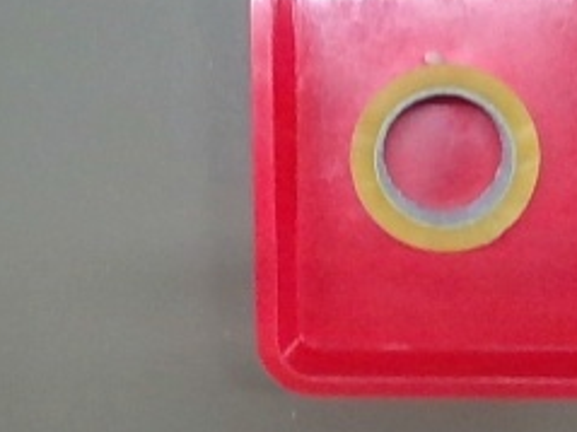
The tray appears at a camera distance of 0.594 m.
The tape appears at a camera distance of 0.597 m.
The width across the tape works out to 0.117 m.
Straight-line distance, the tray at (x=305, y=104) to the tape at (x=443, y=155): 0.093 m.
